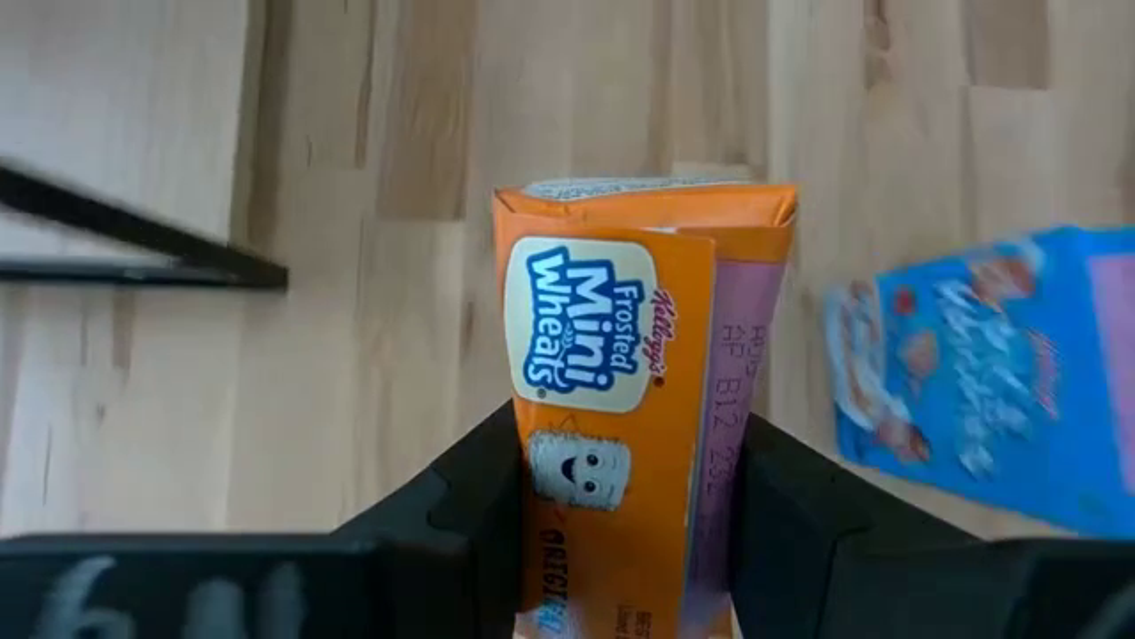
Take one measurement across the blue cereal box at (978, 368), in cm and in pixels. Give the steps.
Real span: about 7.3 cm
Endpoints: (978, 249), (978, 499)
Span in pixels = 499 - 249 = 250 px
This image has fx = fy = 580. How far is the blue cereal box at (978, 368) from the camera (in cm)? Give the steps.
Depth = focal length * real span / span in pixels = 580 * 7.3 / 250 = 16.9 cm
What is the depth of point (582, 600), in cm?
7.8
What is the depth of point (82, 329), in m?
0.226
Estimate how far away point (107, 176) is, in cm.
18.7
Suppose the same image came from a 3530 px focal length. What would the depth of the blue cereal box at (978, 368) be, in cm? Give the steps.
Depth = focal length * real span / span in pixels = 3530 * 7.3 / 250 = 103.1 cm
